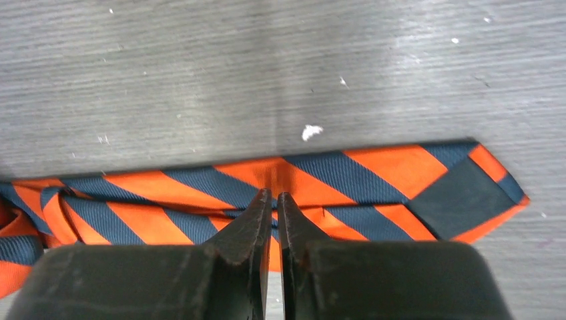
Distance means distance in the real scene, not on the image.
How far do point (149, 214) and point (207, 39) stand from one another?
3.87 inches

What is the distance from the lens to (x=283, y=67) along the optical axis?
122mm

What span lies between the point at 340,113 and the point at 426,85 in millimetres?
38

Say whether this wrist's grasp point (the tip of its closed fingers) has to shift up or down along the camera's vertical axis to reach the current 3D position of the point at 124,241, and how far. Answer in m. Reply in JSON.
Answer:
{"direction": "down", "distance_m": 0.027}

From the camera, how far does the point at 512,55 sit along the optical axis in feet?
0.370

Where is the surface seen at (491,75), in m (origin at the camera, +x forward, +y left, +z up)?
(0.117, -0.087, 0.036)

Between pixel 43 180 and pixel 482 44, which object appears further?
pixel 43 180

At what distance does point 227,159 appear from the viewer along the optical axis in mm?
149

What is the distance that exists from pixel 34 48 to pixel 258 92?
0.101 metres

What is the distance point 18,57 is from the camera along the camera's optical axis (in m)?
0.129

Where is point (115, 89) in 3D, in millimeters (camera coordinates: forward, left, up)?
(133, 76, 35)

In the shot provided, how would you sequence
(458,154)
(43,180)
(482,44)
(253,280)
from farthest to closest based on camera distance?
1. (43,180)
2. (458,154)
3. (482,44)
4. (253,280)

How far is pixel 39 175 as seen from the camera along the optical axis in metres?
0.164

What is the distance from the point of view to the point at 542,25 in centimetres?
10.7

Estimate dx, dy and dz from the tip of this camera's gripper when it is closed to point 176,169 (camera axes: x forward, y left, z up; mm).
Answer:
(4, 52, 15)

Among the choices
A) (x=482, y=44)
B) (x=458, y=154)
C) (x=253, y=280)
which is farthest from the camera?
(x=458, y=154)

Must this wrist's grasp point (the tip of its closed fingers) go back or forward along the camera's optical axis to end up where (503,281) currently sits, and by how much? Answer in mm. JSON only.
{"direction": "forward", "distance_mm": 32}

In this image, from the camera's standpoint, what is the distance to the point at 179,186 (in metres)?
0.153

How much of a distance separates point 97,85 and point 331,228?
0.135 metres

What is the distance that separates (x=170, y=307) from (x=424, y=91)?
0.127m

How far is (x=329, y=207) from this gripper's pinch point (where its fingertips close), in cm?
3.0

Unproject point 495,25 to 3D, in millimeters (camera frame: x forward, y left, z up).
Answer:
(108, -82, 52)

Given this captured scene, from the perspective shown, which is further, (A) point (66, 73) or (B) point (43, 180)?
(B) point (43, 180)

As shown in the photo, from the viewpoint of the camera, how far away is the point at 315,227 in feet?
0.310

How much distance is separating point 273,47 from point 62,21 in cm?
8.9

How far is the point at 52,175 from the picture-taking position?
0.164 m

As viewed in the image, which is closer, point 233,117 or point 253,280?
point 253,280
